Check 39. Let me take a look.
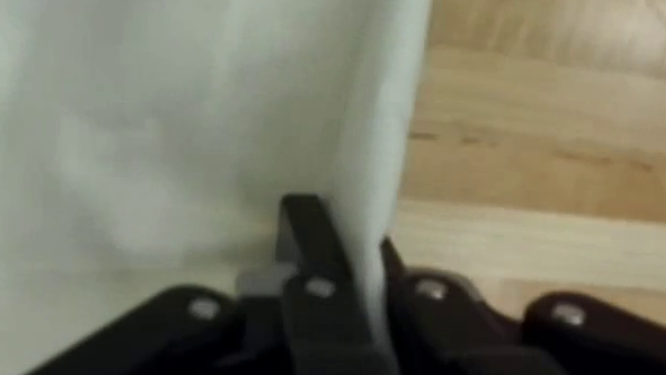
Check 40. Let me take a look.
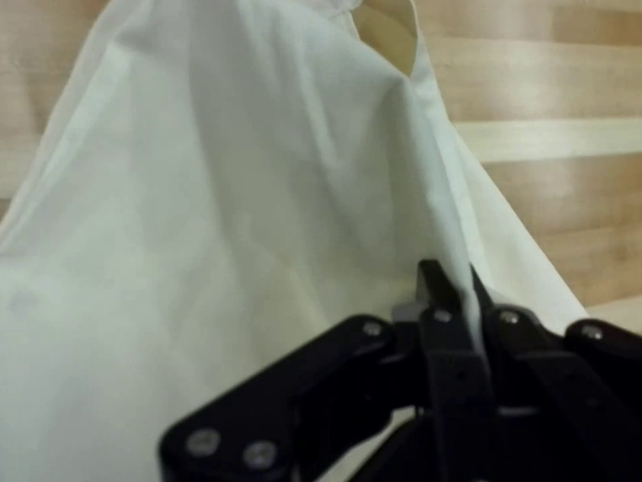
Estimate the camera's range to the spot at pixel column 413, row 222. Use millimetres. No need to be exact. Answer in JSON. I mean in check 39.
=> {"result_mm": 297}
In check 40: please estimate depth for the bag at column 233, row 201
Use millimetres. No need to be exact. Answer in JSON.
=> {"result_mm": 227}
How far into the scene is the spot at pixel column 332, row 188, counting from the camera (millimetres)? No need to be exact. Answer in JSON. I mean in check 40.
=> {"result_mm": 205}
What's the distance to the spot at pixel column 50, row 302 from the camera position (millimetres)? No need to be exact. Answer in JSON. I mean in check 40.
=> {"result_mm": 213}
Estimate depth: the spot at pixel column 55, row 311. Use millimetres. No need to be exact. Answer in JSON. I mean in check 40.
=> {"result_mm": 213}
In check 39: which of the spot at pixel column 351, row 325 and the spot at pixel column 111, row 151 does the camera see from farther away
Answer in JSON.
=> {"result": "spot at pixel column 111, row 151"}
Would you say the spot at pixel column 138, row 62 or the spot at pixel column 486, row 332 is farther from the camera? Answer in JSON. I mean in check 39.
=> {"result": "spot at pixel column 138, row 62"}
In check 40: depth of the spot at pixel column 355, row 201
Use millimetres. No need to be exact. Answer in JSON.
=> {"result_mm": 202}
